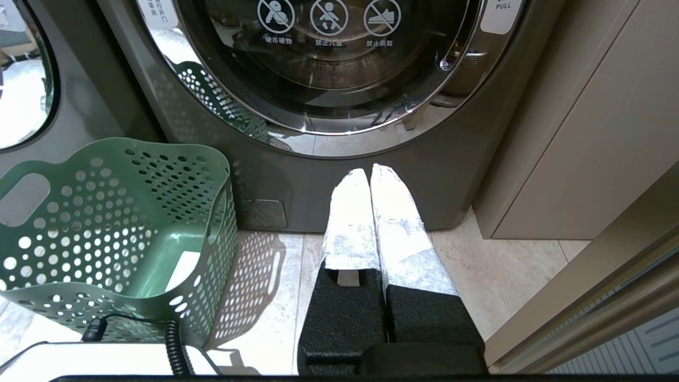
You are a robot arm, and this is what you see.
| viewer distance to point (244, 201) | 31.5 inches |
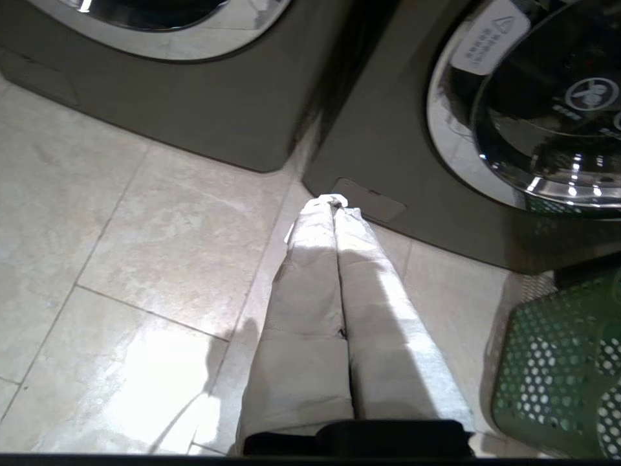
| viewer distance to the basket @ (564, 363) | 31.9 inches |
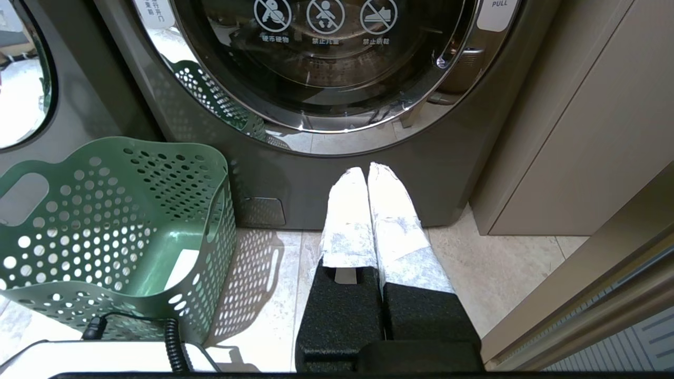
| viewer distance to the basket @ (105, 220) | 28.1 inches |
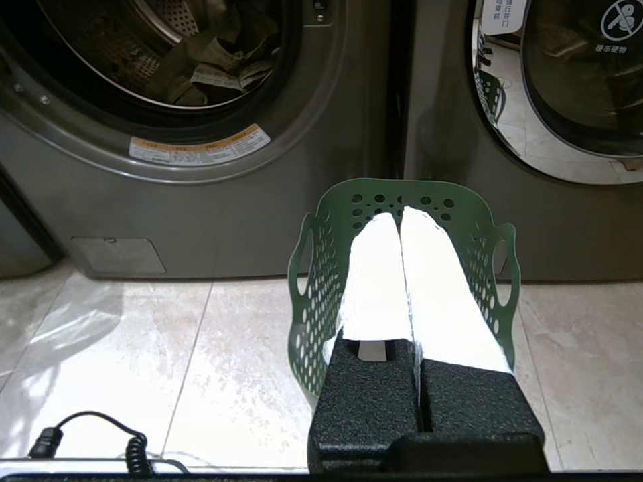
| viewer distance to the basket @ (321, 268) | 28.6 inches |
